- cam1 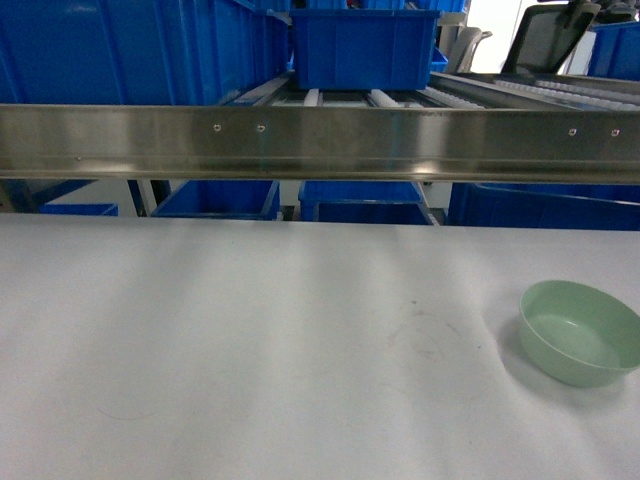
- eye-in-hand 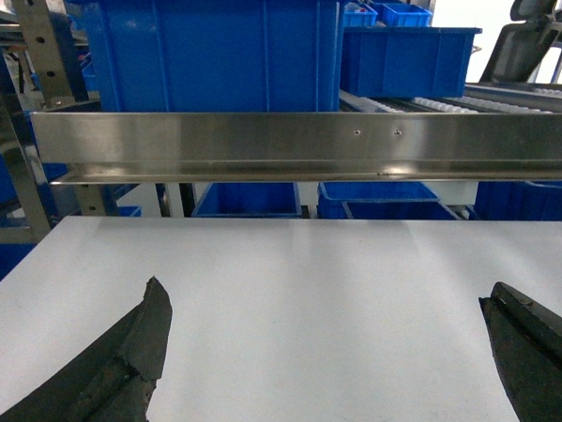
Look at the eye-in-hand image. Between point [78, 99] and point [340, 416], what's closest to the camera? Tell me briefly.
Looks like point [340, 416].
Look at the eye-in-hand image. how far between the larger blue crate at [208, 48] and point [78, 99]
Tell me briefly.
Close to 28.8 cm.
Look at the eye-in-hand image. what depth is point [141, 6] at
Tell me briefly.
Looks like 47.2 cm.
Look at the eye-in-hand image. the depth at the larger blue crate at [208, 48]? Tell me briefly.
It's roughly 49.0 cm from the lens.
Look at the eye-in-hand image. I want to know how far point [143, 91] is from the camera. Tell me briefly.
Depth: 51.6 cm.
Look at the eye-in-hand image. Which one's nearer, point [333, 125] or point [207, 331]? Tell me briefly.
Point [207, 331] is the nearer one.
